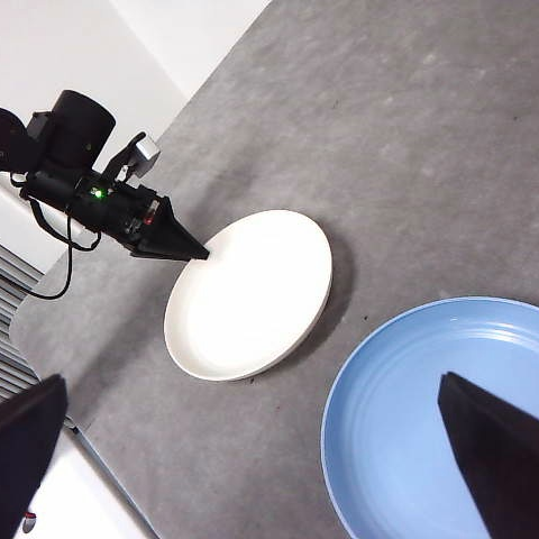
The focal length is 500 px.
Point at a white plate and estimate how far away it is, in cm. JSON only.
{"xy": [241, 308], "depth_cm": 53.0}
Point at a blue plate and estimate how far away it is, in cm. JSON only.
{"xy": [394, 482], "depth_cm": 35.2}
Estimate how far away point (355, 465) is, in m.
0.366
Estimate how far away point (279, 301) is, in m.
0.501
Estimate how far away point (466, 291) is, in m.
0.408
